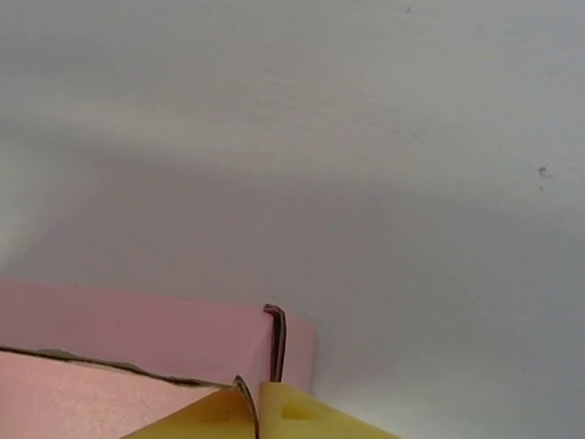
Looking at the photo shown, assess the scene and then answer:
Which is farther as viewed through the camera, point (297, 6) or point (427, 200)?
point (297, 6)

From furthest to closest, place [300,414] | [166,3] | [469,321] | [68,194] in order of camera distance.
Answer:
[166,3], [68,194], [469,321], [300,414]

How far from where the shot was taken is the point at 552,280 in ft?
0.670

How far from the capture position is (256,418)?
7.9 centimetres

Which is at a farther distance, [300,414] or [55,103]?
[55,103]

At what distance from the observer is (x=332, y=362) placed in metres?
0.201

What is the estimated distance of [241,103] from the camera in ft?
0.778

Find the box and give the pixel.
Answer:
[16, 349]

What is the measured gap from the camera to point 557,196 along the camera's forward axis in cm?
21.3

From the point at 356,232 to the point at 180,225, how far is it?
2.93 inches

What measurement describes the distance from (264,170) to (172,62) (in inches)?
2.92

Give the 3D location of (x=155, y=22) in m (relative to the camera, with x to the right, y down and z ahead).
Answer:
(-0.068, -0.099, 0.255)

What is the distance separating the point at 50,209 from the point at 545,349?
0.690ft

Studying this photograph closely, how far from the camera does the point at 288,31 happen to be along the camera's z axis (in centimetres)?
24.6

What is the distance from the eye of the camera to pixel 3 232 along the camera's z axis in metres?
0.228

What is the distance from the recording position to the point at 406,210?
0.217m

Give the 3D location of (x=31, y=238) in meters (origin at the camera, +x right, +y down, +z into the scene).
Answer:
(-0.118, 0.009, 0.226)

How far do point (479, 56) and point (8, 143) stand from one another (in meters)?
0.222
